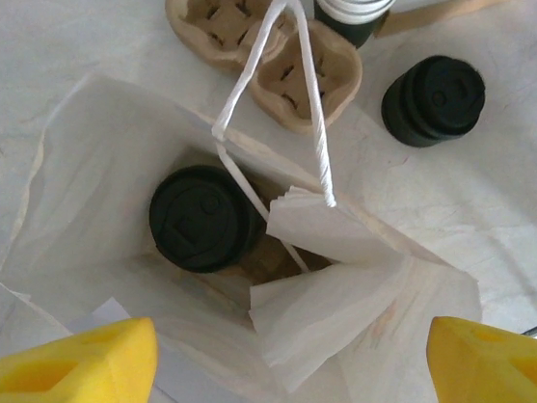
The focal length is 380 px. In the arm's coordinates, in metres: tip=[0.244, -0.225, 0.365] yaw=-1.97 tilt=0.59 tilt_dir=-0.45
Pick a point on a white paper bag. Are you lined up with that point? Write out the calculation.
White paper bag: at (92, 153)
Going straight down, the gripper lands at: (281, 268)
Error right in the image ≈ -0.111 m
Error up in the image ≈ 0.077 m
Image right, in the arm's axes = (cos(yaw), sin(yaw)) = (cos(-1.97), sin(-1.97)) = (-0.389, -0.921)
Image up, in the arm's axes = (-sin(yaw), cos(yaw)) = (0.921, -0.389)
Move = error right * image right + error up * image up = -0.111 * (-0.389, -0.921) + 0.077 * (0.921, -0.389) = (0.114, 0.072) m
Goal = tip + move = (0.244, -0.225) + (0.114, 0.072) = (0.358, -0.153) m
Length of the move = sqrt(0.114^2 + 0.072^2) = 0.135 m
Lined up (within 0.02 m)? 0.135 >= 0.02, so no
